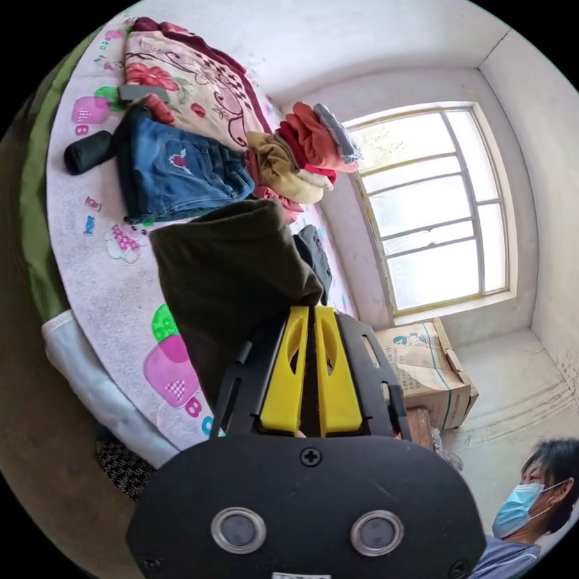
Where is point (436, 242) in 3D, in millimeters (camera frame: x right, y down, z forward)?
(1984, -698, 2180)

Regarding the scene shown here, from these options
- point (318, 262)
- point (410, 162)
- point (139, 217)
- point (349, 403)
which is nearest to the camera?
point (349, 403)

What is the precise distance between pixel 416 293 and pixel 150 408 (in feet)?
10.18

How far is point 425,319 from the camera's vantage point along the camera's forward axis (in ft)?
7.63

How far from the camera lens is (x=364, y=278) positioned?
2446 millimetres

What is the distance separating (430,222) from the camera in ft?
6.99

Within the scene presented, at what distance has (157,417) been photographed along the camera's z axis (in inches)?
11.83

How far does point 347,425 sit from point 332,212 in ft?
8.17

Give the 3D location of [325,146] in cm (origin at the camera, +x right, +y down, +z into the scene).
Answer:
(13.2, -58.7, 67.8)

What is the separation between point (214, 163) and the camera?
0.59m

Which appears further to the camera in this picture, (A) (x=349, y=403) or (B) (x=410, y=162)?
(B) (x=410, y=162)

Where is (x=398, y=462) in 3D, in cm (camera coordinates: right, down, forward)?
(3.1, 5.0, 3.6)

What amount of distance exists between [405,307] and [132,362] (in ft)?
10.25

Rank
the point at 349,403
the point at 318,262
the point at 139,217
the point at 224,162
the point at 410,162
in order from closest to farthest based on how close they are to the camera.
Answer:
the point at 349,403
the point at 139,217
the point at 224,162
the point at 318,262
the point at 410,162

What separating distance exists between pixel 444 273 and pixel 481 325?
106.8cm

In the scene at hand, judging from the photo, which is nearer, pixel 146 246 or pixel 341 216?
pixel 146 246

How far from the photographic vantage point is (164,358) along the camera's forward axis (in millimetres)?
374

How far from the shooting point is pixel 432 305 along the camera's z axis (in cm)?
244.7

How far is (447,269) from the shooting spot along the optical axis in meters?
2.23

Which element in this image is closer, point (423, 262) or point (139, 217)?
point (139, 217)

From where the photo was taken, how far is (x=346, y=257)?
2427 mm

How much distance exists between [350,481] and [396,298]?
3045 mm

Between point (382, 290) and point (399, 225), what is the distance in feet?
3.01
